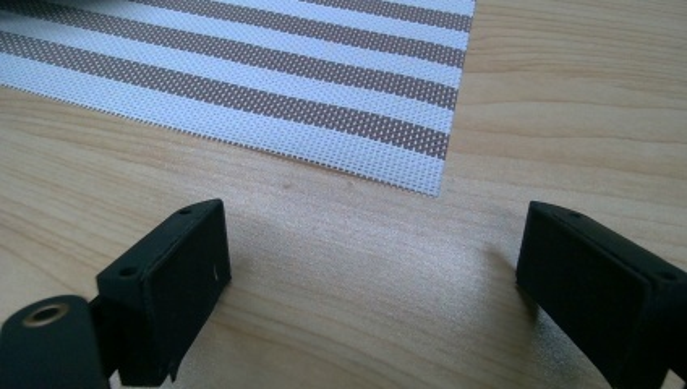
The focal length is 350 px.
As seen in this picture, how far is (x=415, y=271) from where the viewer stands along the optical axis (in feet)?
0.331

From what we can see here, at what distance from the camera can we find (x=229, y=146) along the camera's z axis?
0.121 meters

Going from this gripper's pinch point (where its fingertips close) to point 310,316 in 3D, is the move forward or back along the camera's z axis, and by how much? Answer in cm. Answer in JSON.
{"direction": "back", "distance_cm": 1.7}

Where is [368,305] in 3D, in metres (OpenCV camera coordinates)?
(0.007, 0.030, 0.096)

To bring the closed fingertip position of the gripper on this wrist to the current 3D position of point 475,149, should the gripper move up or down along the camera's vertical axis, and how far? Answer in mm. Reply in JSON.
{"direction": "up", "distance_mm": 22}

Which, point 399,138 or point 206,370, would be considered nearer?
point 206,370

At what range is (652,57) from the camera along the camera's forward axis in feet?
0.474

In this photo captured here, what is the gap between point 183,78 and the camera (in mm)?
137

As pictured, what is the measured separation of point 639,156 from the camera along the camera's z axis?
0.121 metres

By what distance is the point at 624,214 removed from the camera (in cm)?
11.0

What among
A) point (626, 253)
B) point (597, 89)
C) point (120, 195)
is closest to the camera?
point (626, 253)

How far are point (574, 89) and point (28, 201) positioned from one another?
19.6 centimetres

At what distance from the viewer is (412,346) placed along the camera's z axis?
9.2cm

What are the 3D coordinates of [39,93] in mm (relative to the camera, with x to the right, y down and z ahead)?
(-116, -39, 133)

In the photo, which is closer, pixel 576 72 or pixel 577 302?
pixel 577 302

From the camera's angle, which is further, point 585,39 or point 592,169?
point 585,39

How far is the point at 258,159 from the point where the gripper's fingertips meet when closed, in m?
0.042

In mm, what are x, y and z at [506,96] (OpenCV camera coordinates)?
(62, -37, 133)

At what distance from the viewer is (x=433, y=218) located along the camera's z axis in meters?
0.109

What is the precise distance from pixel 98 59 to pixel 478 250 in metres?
0.161

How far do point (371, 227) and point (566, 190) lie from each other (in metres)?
0.065

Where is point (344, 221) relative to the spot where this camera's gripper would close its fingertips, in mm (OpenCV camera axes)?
(-8, 2, -4)

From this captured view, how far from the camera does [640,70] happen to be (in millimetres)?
141

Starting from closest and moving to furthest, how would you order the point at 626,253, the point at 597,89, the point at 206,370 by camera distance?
the point at 626,253, the point at 206,370, the point at 597,89

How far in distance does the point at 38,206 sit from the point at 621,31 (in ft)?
0.767

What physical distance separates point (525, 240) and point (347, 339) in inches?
2.01

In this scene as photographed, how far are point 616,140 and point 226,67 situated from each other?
148 millimetres
